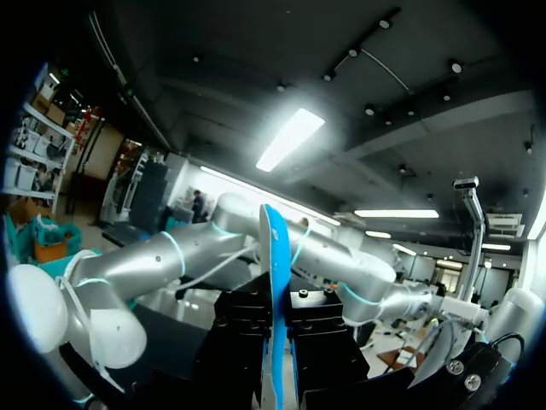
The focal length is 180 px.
What's the depth to point (224, 144)? Use a full sentence.
Answer: The photo places point (224, 144) at a depth of 4.21 metres.
How long would a straight line from point (172, 209) to point (210, 184) be? Use a full sentence.
Answer: The distance separating point (172, 209) and point (210, 184) is roughly 3.24 metres.
Does the camera see point (172, 209) from a shorter distance than point (269, 157)?
Answer: yep
dist point (250, 158) to point (329, 228)? Use a full sentence.
Answer: Measured point to point, point (250, 158) and point (329, 228) are 3.08 metres apart.
Estimate the camera's range to point (329, 228). Use a full sentence.
Answer: In this image, the depth of point (329, 228) is roughly 5.32 metres.
Find the depth of point (313, 67). Use a full sentence.
Answer: Measured from the camera, point (313, 67) is 1.57 metres away.
What's the distance from my viewpoint to point (250, 158)? Use a full sentence.
Answer: Seen from the camera, point (250, 158) lies at a depth of 4.51 metres.
what's the real distance point (313, 67) to point (224, 144)
Use a full sentence.
Answer: The vector from point (313, 67) to point (224, 144) has a length of 3.16 metres.
